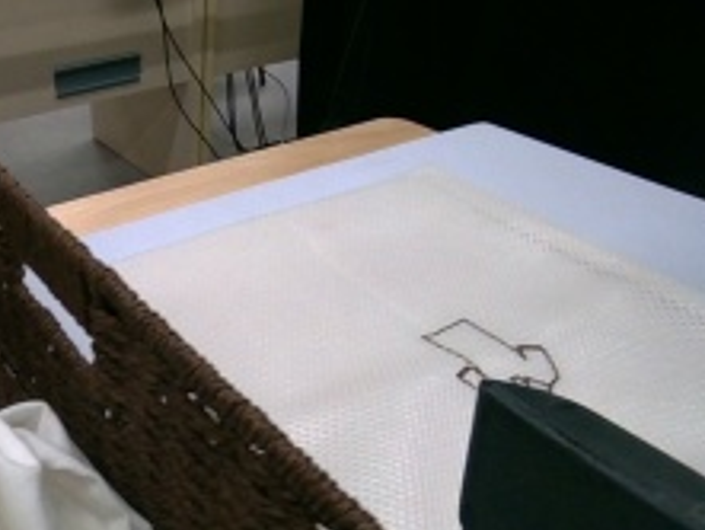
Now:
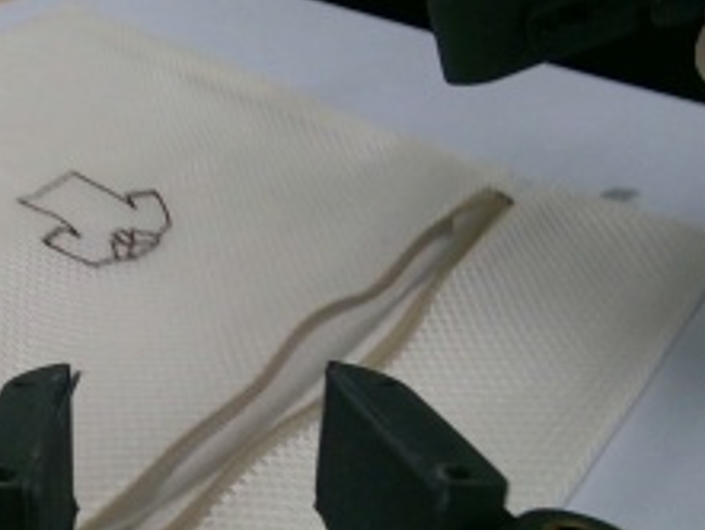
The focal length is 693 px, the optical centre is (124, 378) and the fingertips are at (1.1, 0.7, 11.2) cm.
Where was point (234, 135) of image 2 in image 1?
[603, 305]
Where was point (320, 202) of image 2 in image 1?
[701, 379]
